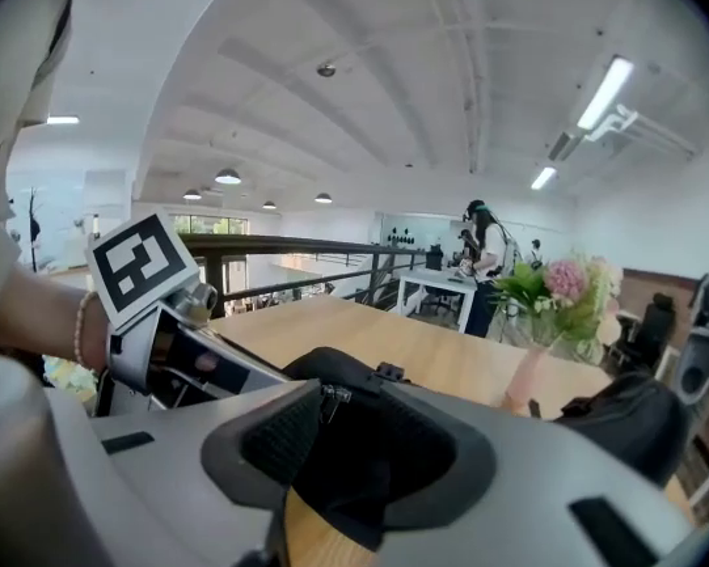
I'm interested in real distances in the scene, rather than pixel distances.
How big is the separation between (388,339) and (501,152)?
206.96 inches

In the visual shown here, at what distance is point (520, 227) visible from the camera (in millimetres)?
4297

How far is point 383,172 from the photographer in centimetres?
578.2

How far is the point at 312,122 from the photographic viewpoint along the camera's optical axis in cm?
362.5

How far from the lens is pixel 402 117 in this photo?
3.062 m

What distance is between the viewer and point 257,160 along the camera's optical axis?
4748mm

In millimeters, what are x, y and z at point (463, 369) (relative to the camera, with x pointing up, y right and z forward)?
(-210, 268, 428)

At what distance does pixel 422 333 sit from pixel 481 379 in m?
0.257

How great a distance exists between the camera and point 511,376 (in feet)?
1.288

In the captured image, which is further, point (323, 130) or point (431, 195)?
point (431, 195)

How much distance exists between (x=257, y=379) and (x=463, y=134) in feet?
16.891

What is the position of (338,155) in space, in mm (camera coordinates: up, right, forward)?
(3775, -434, 5218)

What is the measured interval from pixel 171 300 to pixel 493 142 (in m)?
5.212

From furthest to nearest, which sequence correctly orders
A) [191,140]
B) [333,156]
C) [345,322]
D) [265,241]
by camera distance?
[333,156] > [191,140] > [265,241] > [345,322]

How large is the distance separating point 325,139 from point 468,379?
18.527 feet

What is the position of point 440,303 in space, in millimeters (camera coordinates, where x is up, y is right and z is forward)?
(-340, 1520, 3318)

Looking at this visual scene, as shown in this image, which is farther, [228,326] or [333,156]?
[333,156]

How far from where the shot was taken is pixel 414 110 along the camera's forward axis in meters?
2.990

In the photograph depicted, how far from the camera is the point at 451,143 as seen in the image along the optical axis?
3819 mm

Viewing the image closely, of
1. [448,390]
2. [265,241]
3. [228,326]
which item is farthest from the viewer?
[265,241]

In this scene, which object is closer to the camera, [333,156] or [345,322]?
[345,322]

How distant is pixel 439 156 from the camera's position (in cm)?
459.2

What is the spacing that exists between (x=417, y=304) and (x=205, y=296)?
3232 millimetres
